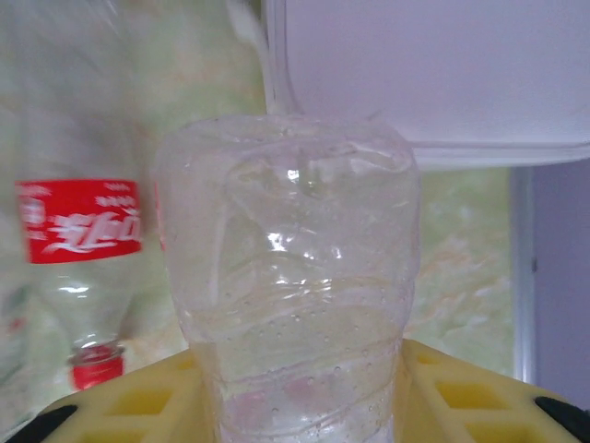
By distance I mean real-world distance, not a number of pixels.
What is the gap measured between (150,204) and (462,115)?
0.697 ft

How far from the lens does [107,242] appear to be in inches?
8.00

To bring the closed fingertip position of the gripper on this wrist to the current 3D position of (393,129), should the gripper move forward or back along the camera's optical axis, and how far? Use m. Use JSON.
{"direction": "forward", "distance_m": 0.099}

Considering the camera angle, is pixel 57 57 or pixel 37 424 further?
pixel 57 57

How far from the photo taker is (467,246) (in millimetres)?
308

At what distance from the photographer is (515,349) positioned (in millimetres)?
325

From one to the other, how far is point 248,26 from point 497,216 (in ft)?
0.829

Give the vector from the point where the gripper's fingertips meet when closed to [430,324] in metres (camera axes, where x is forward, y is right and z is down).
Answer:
(0.213, 0.111, 0.051)

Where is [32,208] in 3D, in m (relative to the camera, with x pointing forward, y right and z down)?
(0.192, -0.143, -0.008)

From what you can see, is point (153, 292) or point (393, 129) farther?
point (153, 292)

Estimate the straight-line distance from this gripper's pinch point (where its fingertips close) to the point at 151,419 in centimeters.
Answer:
4.2

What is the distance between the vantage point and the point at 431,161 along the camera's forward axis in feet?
0.681

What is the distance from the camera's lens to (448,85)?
198mm

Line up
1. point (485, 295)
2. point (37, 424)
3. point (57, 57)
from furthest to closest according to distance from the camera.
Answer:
point (485, 295) → point (57, 57) → point (37, 424)

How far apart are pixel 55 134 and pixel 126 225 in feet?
0.309

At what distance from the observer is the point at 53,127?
244 mm

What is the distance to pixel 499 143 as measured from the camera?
20.8 cm

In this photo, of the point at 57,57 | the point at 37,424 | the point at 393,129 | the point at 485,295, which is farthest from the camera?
the point at 485,295

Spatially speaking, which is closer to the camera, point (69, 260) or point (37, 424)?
point (37, 424)

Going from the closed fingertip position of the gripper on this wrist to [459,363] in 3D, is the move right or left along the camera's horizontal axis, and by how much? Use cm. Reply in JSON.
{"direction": "right", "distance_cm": 3.3}

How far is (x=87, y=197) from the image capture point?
0.643 ft

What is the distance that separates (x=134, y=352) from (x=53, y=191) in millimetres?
133

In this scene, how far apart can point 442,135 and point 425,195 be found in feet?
0.344

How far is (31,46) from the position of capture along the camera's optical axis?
23.9cm

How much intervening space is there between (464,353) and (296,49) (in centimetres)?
28.4

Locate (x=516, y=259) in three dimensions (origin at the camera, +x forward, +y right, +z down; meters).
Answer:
(0.328, 0.202, 0.035)

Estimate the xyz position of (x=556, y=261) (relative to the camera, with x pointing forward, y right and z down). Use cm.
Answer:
(34.3, 25.0, 3.8)
